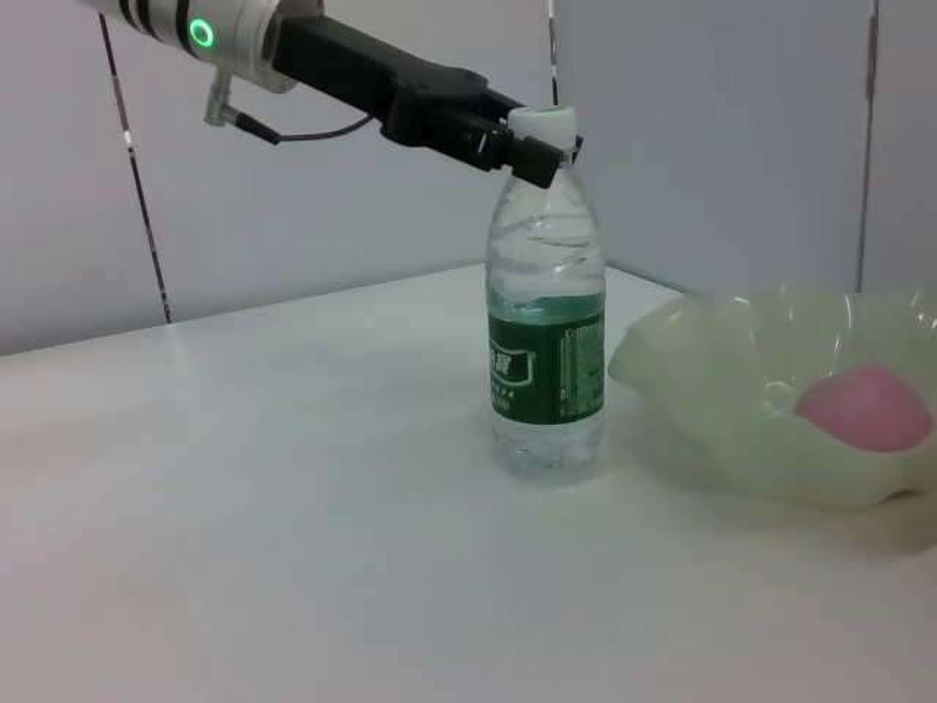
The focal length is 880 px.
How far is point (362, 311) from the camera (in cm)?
78.2
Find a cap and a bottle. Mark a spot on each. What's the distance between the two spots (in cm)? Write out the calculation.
Cap: pixel (554, 125), depth ~ 40.6 cm
Bottle: pixel (545, 270), depth ~ 41.9 cm
Difference across the image ~ 6.5 cm
Depth difference = 41.9 - 40.6 = 1.3 cm
Total distance = sqrt(difference across the image**2 + depth difference**2) = sqrt(6.5**2 + 1.3**2) = 6.6 cm
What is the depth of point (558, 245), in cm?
41.8
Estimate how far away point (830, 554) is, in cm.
38.1
